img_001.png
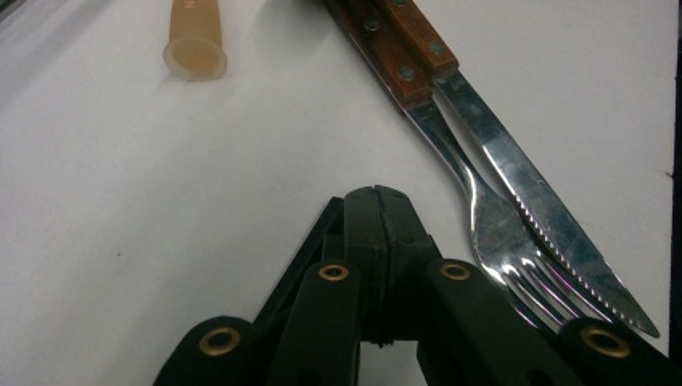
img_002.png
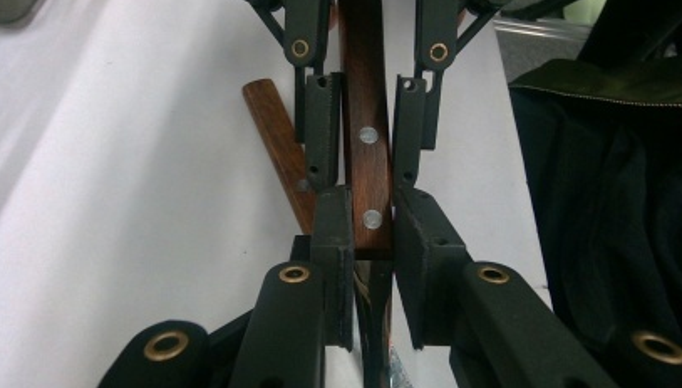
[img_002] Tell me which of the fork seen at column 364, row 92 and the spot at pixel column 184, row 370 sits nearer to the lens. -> The spot at pixel column 184, row 370
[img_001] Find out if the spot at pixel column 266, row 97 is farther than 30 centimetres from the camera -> No
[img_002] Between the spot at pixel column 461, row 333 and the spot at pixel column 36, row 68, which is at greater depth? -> The spot at pixel column 36, row 68
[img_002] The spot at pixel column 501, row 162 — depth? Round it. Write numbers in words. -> Eighteen centimetres
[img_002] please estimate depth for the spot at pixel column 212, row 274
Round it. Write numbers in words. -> Fifteen centimetres
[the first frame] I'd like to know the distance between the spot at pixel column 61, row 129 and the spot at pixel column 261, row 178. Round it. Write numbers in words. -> Seven centimetres
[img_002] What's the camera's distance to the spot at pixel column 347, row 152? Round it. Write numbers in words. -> Ten centimetres
